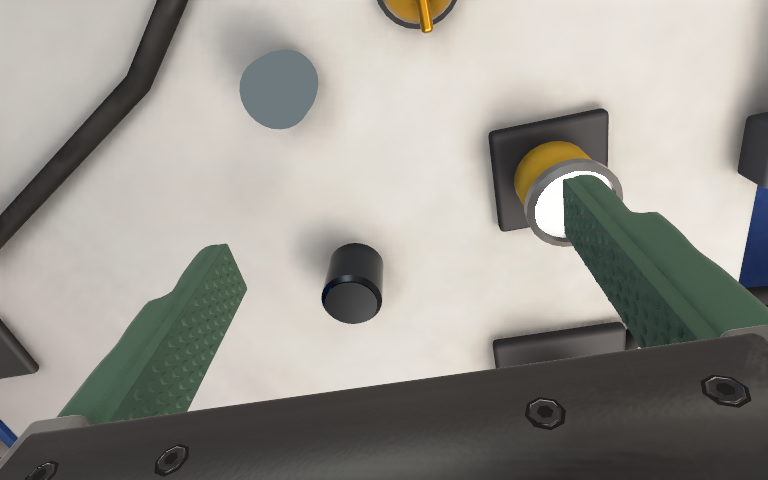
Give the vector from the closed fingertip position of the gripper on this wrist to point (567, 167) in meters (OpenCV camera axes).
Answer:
(0.120, -0.048, 0.153)

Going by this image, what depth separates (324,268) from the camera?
0.434 m

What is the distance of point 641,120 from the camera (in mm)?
356

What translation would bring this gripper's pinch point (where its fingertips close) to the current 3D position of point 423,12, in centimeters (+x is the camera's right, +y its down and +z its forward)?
(2.2, -14.1, 13.0)

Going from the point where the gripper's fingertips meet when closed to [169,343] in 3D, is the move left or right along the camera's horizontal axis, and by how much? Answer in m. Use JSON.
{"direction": "left", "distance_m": 0.057}

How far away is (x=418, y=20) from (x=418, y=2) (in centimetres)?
2.1

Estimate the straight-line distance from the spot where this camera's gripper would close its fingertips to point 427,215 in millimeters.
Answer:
254

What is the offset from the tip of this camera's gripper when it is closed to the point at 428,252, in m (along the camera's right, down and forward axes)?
(0.038, 0.012, 0.270)

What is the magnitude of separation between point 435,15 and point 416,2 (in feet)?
0.076

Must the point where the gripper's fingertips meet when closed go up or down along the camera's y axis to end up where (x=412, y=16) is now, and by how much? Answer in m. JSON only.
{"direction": "up", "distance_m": 0.145}

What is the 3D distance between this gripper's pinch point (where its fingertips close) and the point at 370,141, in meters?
0.232

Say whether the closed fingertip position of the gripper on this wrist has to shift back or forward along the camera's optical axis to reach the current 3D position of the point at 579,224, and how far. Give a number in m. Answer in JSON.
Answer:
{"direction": "back", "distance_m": 0.024}

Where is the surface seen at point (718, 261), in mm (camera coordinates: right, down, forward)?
(308, 20, 419)

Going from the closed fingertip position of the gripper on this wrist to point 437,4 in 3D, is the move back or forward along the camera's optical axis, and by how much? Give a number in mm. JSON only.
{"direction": "forward", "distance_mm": 137}

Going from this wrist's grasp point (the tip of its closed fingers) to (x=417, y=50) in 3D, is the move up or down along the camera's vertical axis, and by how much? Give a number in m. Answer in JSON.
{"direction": "up", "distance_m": 0.139}

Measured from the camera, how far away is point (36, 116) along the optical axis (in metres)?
0.367

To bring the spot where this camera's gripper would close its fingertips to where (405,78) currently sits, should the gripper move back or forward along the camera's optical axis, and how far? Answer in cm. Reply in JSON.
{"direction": "forward", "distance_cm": 19.2}

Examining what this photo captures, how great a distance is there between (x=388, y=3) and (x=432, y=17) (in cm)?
3.1

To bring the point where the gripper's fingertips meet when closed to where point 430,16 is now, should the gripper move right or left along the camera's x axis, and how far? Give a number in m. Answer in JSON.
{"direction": "right", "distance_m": 0.026}

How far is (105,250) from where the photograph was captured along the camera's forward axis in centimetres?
43.1
